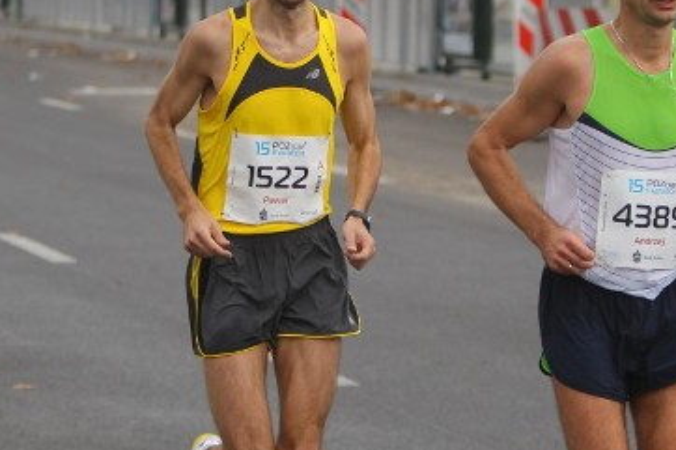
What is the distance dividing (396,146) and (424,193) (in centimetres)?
404

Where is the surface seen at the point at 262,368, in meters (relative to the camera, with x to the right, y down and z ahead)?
(-0.18, 0.34, 6.41)

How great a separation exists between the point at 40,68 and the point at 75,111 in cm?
879

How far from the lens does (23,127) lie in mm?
24773

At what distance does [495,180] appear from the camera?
620cm

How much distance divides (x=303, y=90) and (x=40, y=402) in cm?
400

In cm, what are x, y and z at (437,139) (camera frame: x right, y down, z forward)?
(88, -76, 2370)

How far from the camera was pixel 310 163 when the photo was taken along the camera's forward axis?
648 centimetres

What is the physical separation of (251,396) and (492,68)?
23483 millimetres

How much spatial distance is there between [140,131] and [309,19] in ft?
57.8

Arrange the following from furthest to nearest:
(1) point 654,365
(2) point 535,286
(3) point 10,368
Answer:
(2) point 535,286 > (3) point 10,368 > (1) point 654,365

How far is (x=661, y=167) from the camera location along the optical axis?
19.8ft

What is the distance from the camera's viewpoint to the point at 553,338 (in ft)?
19.8

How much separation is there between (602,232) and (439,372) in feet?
16.4

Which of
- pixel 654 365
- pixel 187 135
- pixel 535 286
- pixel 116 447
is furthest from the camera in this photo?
pixel 187 135

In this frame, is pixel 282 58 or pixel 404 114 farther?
pixel 404 114

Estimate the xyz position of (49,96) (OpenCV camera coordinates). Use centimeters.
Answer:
(-317, -142, 2963)

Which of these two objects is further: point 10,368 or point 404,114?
point 404,114

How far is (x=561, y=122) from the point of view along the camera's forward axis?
6136mm

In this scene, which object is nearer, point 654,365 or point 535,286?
point 654,365

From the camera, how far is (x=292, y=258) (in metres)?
6.45

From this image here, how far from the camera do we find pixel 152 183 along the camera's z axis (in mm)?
19264

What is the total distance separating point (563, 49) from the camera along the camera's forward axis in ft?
20.0
